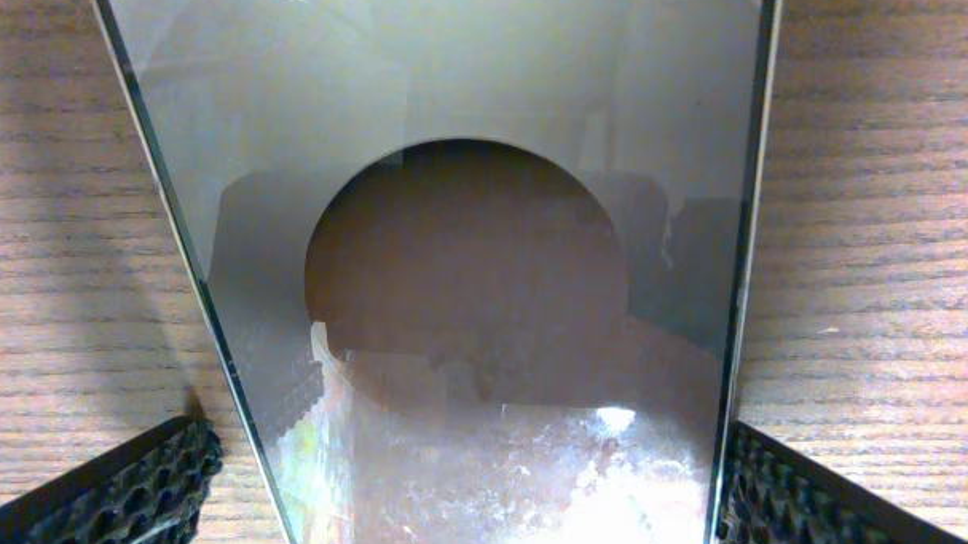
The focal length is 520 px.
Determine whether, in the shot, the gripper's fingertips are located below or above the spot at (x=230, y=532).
above
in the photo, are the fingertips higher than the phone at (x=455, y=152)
no
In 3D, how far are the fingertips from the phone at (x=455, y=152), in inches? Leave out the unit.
2.1
